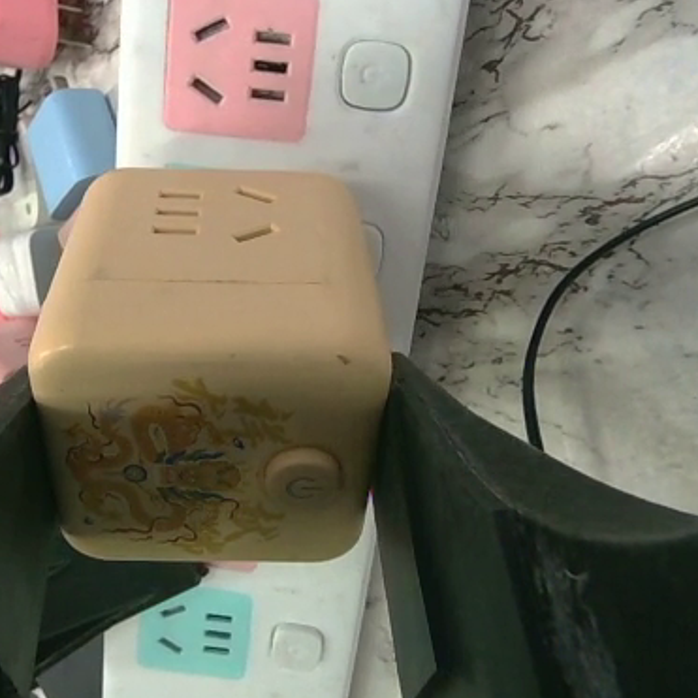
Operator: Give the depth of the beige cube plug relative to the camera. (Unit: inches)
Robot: 4.2 inches
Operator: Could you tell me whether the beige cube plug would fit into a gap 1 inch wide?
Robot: No
